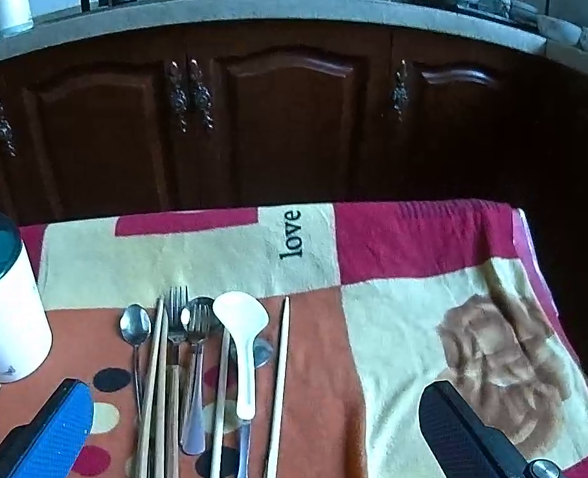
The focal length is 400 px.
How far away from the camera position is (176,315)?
378 mm

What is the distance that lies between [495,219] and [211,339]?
1.206 ft

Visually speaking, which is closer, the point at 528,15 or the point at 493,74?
the point at 493,74

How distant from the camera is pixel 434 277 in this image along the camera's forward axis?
0.430m

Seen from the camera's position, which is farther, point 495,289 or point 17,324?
point 495,289

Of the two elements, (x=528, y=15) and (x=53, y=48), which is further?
(x=528, y=15)

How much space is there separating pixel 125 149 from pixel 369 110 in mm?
514

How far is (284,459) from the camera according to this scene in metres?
0.265

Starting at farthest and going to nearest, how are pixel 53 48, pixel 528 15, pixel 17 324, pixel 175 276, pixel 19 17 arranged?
pixel 528 15, pixel 19 17, pixel 53 48, pixel 175 276, pixel 17 324

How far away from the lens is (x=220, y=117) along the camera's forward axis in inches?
30.12

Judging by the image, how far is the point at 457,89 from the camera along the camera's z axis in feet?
2.572

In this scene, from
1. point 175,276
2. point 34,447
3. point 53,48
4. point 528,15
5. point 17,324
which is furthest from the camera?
point 528,15

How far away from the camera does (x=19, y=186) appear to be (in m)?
0.760

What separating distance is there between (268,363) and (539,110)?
2.854 feet

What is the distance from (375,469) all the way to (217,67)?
2.301 feet

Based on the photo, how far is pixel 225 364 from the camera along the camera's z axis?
1.092ft

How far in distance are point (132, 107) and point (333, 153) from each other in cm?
42.7

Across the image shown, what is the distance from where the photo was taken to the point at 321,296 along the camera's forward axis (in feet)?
1.335

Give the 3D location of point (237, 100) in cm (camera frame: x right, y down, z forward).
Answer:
(-10.5, -27.5, 74.8)

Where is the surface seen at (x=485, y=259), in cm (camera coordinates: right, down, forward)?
(22.8, 2.0, 43.6)

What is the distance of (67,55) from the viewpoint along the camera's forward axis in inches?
24.68

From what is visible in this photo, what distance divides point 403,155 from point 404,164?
24 mm

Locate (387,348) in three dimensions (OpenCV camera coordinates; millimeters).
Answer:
(89, 101, 359)
